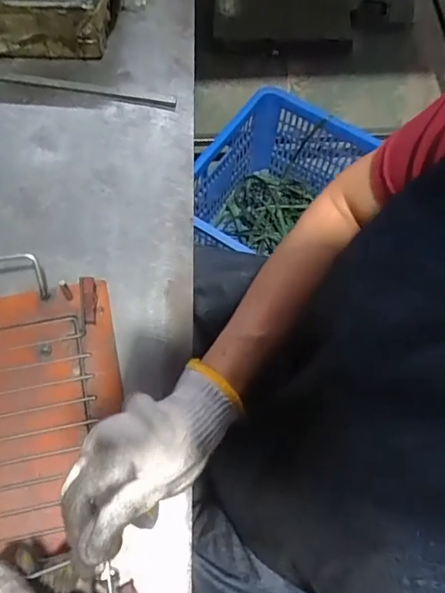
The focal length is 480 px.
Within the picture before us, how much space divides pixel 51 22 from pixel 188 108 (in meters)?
0.178

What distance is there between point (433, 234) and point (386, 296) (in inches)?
1.60

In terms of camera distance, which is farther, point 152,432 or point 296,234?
point 296,234

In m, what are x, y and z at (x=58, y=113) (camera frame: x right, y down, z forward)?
(-0.192, -0.213, 0.550)

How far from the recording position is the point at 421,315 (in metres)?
0.252

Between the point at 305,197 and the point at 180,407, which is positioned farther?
the point at 305,197

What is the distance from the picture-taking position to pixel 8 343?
0.440m

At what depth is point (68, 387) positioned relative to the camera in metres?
0.428

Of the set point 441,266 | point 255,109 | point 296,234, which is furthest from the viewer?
point 255,109

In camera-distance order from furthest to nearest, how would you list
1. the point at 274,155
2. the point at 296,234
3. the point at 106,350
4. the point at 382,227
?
the point at 274,155, the point at 106,350, the point at 296,234, the point at 382,227

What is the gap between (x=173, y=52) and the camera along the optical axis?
1.961 ft

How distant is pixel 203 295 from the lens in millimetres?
661

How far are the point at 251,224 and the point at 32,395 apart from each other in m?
0.898

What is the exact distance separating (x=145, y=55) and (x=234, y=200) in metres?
0.691

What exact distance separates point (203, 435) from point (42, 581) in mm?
145

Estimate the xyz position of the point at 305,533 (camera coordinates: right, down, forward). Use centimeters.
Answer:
(5.3, 15.5, 32.1)

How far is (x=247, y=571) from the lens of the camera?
49.0 centimetres

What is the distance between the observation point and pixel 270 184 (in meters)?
1.280

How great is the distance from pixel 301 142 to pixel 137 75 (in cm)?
71.3

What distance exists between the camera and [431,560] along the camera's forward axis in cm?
22.9

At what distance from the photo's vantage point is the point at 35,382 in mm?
426

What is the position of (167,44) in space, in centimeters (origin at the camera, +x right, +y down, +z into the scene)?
(-7.1, -32.2, 61.2)
